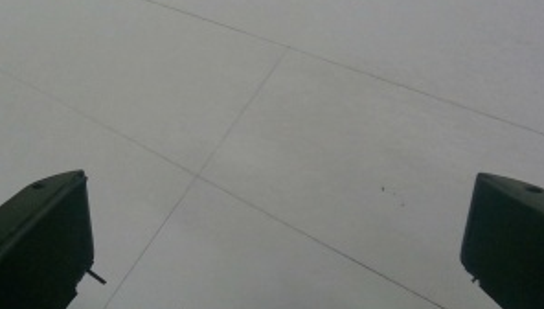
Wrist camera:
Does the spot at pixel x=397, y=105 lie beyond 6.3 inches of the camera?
yep
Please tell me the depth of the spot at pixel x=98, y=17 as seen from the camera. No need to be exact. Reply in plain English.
The spot at pixel x=98, y=17 sits about 11 inches away.
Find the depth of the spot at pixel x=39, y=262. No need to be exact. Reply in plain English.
I'd say 3 inches.
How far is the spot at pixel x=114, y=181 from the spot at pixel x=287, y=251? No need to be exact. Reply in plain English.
About 4 inches.
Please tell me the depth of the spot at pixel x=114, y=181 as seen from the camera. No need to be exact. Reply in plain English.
About 8 inches.
